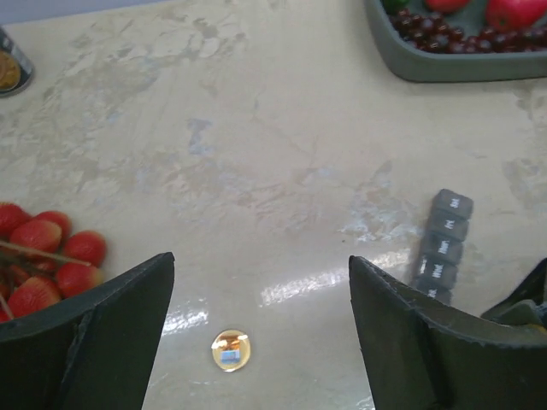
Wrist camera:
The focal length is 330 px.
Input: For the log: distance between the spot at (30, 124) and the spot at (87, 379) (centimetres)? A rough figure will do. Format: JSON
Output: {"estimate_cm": 46}
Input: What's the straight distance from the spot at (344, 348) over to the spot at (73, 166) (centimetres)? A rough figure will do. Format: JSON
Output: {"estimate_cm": 37}
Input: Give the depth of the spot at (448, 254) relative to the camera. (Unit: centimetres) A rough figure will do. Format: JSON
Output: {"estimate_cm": 35}
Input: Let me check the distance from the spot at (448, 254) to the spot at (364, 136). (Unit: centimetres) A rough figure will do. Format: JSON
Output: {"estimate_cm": 18}
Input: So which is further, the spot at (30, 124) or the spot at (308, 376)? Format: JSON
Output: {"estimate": "spot at (30, 124)"}
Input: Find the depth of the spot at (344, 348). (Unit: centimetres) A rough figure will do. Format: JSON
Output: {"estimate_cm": 33}
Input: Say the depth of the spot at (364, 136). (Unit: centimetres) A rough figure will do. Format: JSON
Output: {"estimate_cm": 43}
